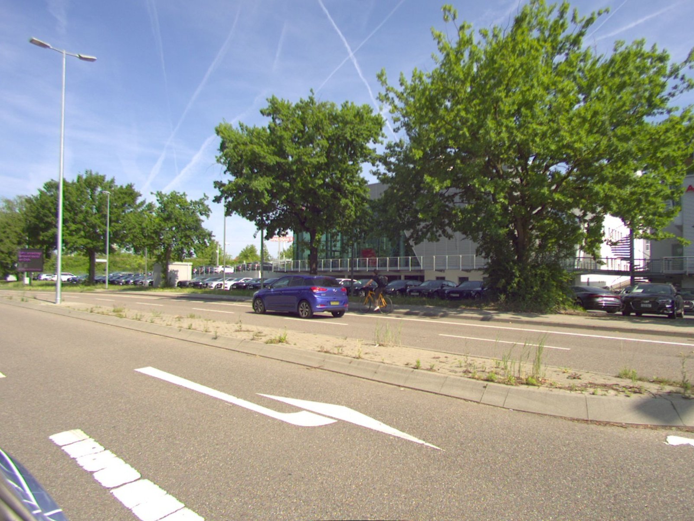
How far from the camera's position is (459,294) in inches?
891

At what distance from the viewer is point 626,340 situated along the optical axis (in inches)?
406

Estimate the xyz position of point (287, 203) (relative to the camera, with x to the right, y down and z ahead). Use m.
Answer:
(-3.41, -3.20, 25.28)

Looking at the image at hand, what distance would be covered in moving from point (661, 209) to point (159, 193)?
125 feet

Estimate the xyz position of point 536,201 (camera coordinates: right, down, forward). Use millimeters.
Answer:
(7632, -2309, 17125)

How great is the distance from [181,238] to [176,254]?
13.2 ft

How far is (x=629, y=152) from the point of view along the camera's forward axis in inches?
502

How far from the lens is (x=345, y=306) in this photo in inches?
533

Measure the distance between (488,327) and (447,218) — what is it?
9.18 m

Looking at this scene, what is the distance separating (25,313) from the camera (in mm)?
16107

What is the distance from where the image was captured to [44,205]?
48.4 m

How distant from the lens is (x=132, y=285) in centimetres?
5268

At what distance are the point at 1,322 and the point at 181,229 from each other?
26.3 m

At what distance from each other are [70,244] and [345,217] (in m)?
38.7

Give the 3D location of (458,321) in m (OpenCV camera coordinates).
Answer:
(3.92, 2.09, 15.13)

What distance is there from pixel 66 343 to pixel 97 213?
48525 millimetres

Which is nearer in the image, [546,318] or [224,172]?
[546,318]

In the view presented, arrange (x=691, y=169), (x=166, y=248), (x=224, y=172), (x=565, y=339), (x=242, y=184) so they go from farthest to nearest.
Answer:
(x=166, y=248)
(x=224, y=172)
(x=242, y=184)
(x=691, y=169)
(x=565, y=339)

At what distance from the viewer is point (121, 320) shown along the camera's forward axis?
11.7 metres

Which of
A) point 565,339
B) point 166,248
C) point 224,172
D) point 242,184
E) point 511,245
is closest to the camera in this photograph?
point 565,339

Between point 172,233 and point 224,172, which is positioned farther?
point 172,233

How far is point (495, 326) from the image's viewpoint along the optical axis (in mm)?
13362

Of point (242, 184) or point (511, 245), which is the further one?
point (242, 184)
